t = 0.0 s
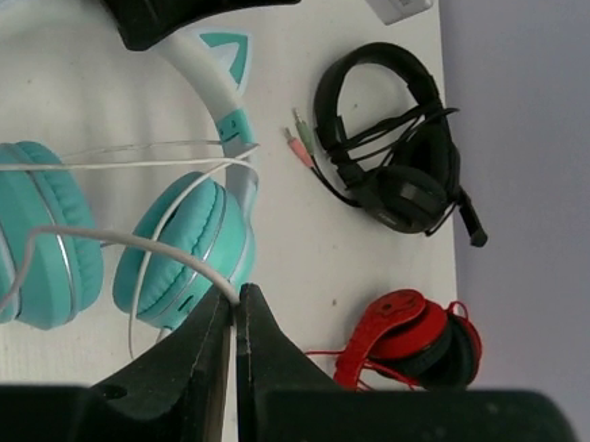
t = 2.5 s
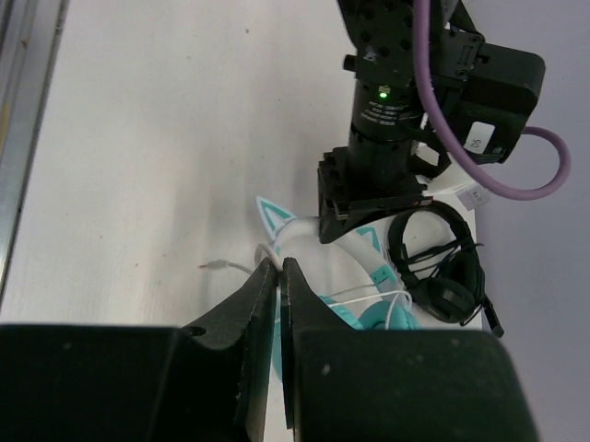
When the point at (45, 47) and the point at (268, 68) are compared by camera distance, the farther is the point at (268, 68).
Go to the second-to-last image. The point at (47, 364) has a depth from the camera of 35 cm.
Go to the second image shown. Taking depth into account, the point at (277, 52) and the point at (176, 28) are 15 cm apart.
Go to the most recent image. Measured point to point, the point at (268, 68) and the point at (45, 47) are 27 cm apart.
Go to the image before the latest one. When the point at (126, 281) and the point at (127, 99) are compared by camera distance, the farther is the point at (127, 99).
